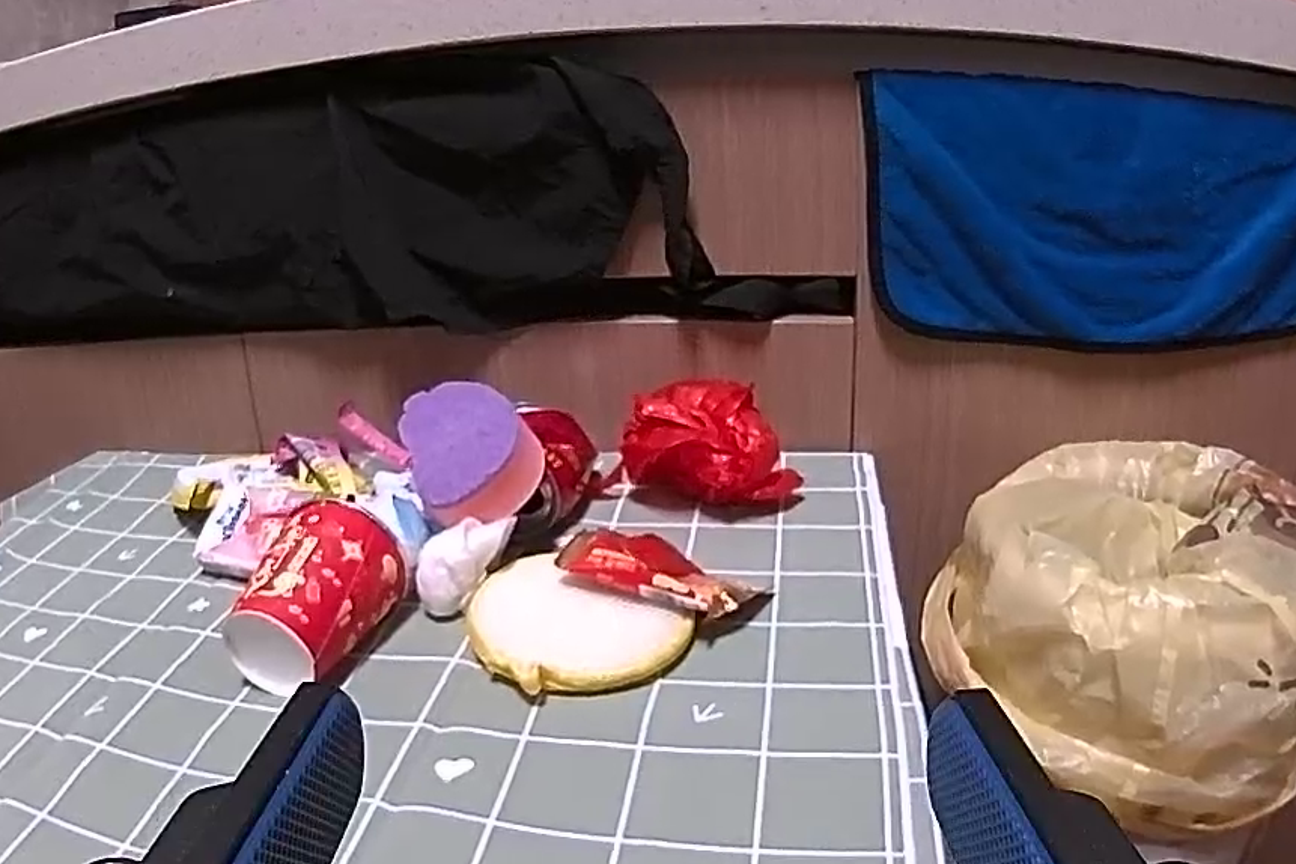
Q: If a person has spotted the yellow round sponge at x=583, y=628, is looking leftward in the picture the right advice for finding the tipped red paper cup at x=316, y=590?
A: yes
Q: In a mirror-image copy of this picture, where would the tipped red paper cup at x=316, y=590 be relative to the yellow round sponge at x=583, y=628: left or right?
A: right
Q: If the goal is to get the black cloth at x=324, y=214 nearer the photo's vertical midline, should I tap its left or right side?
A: left
